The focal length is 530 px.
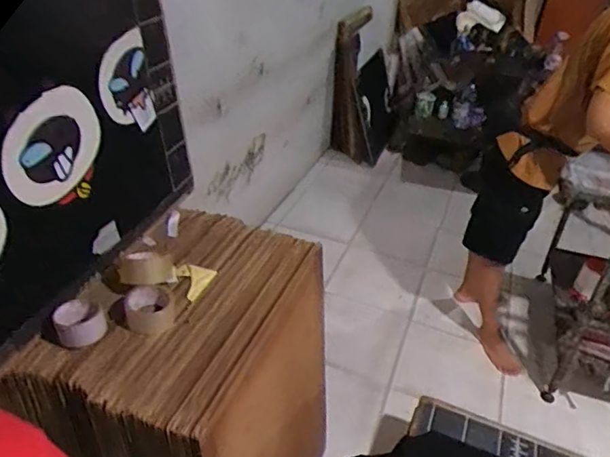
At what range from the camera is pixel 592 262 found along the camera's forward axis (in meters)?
2.116

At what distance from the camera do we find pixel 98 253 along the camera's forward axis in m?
1.107

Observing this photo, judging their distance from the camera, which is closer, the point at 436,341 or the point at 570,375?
the point at 570,375

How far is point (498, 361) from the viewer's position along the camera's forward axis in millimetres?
2124

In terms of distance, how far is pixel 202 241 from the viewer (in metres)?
1.274

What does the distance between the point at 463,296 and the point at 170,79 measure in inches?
64.84

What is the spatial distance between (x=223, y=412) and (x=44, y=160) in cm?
54.5

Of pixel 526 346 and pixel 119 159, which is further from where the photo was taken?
pixel 526 346

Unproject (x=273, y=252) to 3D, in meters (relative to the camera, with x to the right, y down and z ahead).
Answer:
(-0.075, 0.057, 1.248)

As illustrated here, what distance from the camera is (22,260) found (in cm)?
93.8

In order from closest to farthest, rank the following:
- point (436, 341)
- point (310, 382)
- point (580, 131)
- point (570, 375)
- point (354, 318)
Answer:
1. point (310, 382)
2. point (580, 131)
3. point (570, 375)
4. point (436, 341)
5. point (354, 318)

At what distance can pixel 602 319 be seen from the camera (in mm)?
2108

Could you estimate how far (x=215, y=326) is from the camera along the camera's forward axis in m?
1.046

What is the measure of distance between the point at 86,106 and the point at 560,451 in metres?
1.580

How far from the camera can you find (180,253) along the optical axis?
1.233m

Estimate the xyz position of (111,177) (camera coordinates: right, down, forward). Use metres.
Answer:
(-0.405, -0.107, 1.100)

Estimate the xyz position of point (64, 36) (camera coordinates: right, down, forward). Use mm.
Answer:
(-409, -328, 897)

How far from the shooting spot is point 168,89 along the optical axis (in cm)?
128.6

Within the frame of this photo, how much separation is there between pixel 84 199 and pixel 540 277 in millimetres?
2258

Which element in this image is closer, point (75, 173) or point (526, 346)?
point (75, 173)

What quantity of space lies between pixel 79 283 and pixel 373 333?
4.721 feet

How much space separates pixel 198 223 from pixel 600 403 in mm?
1648

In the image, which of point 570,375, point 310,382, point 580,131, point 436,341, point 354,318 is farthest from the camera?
point 354,318
